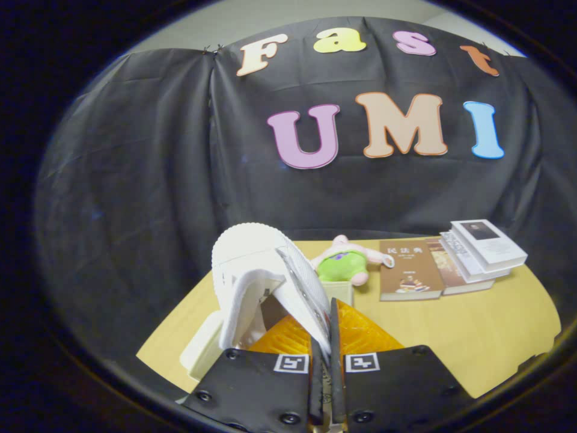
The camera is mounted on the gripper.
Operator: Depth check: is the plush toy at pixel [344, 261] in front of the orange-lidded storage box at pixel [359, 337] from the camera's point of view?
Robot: No
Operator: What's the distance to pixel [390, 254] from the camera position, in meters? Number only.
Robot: 0.555
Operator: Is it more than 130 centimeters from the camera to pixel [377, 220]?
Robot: No
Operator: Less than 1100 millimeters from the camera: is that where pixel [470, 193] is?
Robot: Yes
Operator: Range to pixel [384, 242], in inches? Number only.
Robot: 24.5
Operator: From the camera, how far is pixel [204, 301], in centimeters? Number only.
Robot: 54.4
